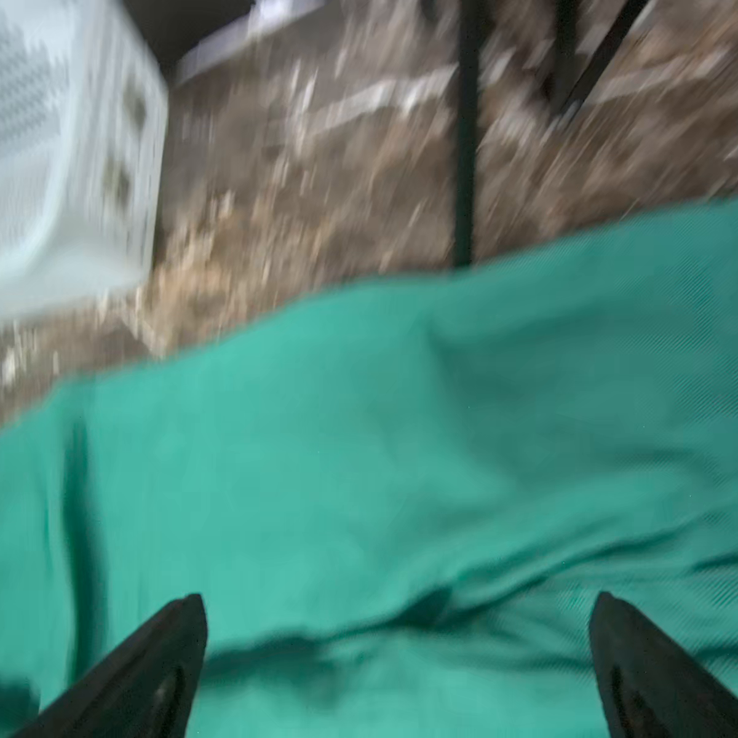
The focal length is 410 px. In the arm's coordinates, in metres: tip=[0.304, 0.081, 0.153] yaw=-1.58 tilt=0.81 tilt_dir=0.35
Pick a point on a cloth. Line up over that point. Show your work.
Cloth: at (674, 411)
Going straight down, the gripper lands at: (484, 554)
Gap right in the image ≈ 0.097 m
Gap up in the image ≈ 0.066 m
Image right, in the arm's axes = (cos(yaw), sin(yaw)) = (cos(-1.58), sin(-1.58)) = (-0.009, -1.000)
Image up, in the arm's axes = (-sin(yaw), cos(yaw)) = (1.000, -0.009)
Move = gap right · image right + gap up · image up = 0.097 · (-0.009, -1.000) + 0.066 · (1.000, -0.009) = (0.065, -0.098) m
Goal = tip + move = (0.304, 0.081) + (0.065, -0.098) = (0.369, -0.017) m
Distance to move = √(0.065² + (-0.098)²) = 0.118 m
Already lined up (within 0.02 m)? 0.118 ≥ 0.02, so no
